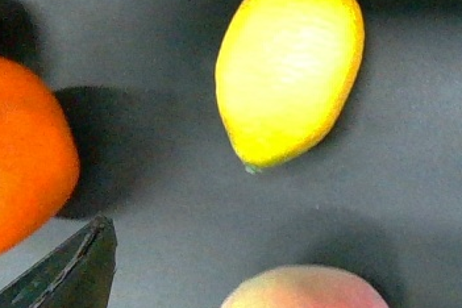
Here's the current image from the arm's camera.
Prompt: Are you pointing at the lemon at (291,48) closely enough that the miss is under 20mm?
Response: Yes

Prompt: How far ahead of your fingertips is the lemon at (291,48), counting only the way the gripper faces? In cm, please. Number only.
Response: 11.1

